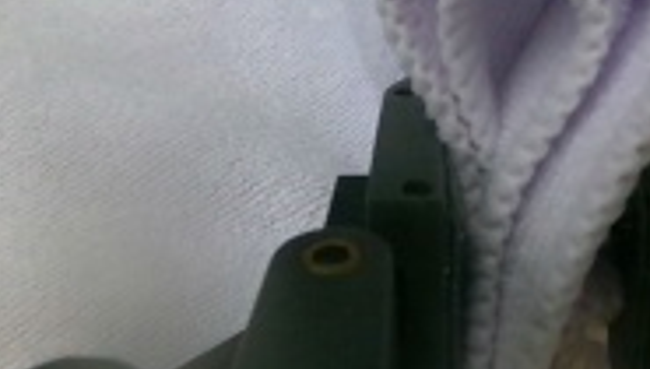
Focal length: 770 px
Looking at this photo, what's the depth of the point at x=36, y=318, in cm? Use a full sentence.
The point at x=36, y=318 is at a depth of 13.1 centimetres.
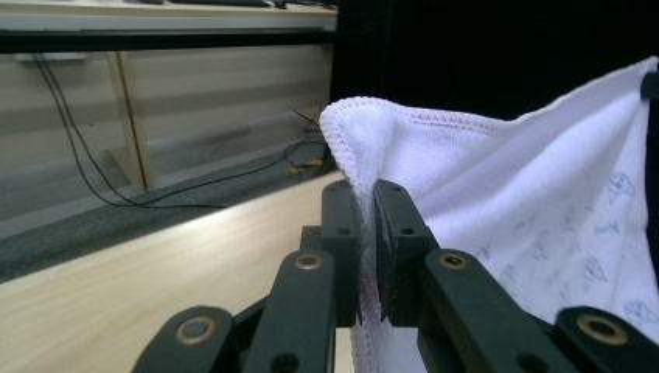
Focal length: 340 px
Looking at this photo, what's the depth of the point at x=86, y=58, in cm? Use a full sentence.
The point at x=86, y=58 is at a depth of 107.4 centimetres.
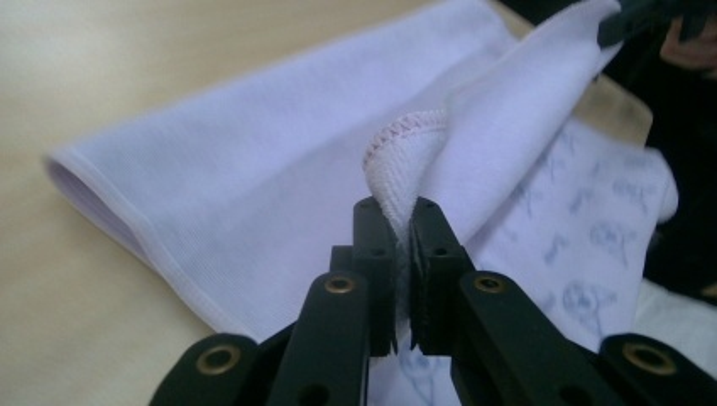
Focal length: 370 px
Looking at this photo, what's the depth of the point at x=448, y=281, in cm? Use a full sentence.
The point at x=448, y=281 is at a depth of 7.7 centimetres.
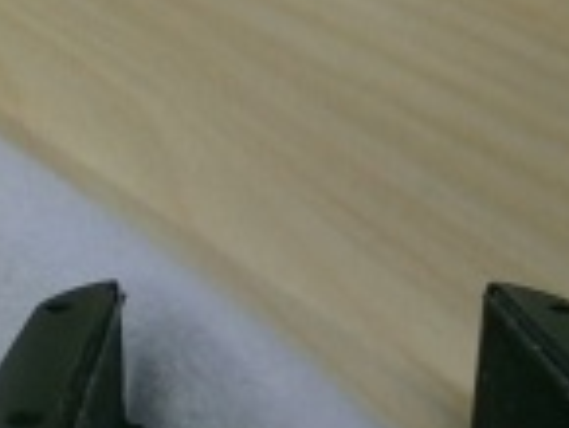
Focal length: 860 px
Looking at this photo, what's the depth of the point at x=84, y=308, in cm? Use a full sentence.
The point at x=84, y=308 is at a depth of 9.4 centimetres.
